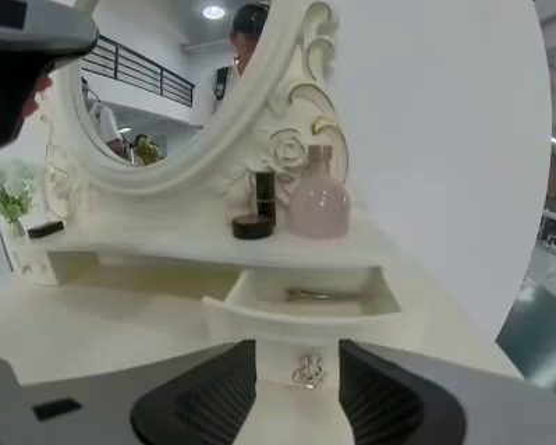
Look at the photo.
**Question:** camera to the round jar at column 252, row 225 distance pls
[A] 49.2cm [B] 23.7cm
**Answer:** [B] 23.7cm

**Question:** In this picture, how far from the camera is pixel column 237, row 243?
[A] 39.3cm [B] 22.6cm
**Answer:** [B] 22.6cm

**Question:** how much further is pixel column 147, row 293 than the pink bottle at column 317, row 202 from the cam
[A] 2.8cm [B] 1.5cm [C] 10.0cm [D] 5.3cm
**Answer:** [D] 5.3cm

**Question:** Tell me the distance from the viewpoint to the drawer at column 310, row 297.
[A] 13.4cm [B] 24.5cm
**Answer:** [B] 24.5cm

